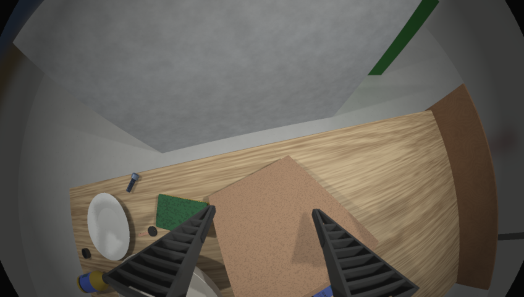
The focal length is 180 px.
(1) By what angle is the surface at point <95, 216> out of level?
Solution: Roughly 20°
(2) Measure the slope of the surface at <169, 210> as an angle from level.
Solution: Roughly 0°
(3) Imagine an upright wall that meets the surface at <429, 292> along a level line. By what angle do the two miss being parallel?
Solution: Roughly 90°
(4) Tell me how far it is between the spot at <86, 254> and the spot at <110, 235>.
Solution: Roughly 0.157 m
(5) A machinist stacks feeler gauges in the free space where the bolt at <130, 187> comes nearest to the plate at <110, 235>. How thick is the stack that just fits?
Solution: Roughly 0.037 m
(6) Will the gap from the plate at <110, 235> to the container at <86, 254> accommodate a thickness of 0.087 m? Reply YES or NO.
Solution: NO
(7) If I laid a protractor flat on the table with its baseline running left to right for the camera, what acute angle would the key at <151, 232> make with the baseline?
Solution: Roughly 31°
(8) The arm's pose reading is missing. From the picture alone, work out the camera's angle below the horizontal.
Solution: Roughly 74°
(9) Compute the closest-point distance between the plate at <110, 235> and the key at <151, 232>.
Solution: Roughly 0.021 m
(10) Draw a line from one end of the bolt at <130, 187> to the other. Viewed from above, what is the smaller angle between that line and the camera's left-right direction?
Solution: Roughly 62°
